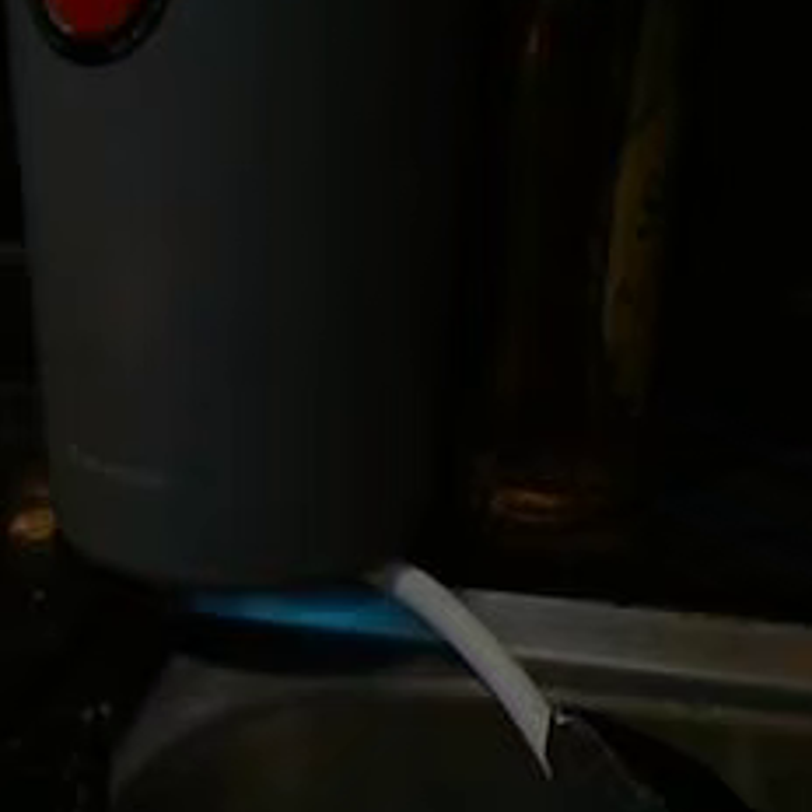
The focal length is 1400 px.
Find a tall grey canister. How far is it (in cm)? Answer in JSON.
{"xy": [218, 134], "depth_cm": 31.9}
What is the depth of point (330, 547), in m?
0.372
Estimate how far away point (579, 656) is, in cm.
38.3
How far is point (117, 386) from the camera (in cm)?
35.8
